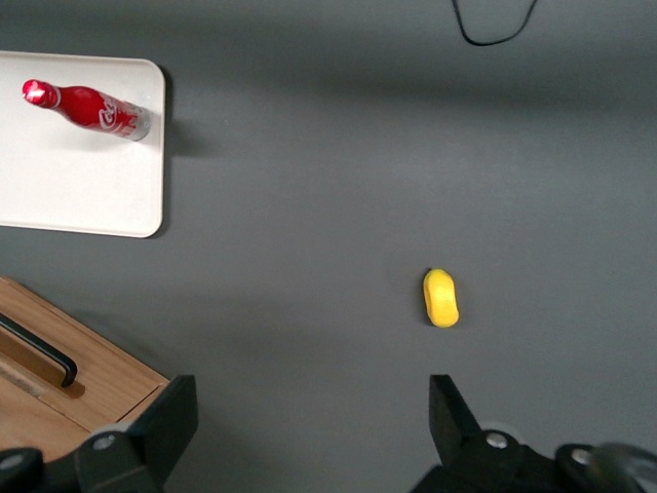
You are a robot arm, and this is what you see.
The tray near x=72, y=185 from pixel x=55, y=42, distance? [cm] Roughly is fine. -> 21
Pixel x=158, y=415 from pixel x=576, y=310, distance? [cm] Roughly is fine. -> 64
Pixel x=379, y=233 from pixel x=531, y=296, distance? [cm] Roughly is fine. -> 25
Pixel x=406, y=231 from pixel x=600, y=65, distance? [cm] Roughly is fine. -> 35
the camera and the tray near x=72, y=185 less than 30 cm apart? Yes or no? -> no
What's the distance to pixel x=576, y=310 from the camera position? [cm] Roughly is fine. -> 59
